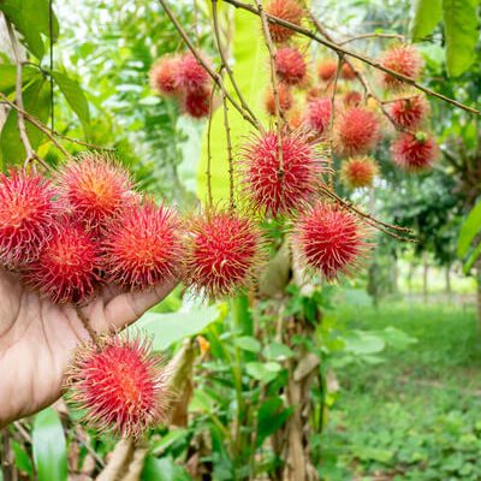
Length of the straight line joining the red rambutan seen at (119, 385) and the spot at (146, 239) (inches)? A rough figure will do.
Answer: 3 inches.
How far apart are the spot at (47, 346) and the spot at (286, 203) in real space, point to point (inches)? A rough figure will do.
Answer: 7 inches.
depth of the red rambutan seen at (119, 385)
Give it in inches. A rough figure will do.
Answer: 20 inches.
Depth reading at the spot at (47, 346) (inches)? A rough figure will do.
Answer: 23 inches.
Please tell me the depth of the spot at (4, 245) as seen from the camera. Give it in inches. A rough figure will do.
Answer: 21 inches.
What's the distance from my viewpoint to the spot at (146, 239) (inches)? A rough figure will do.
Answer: 21 inches.
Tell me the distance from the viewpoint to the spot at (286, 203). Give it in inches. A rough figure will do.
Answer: 21 inches.
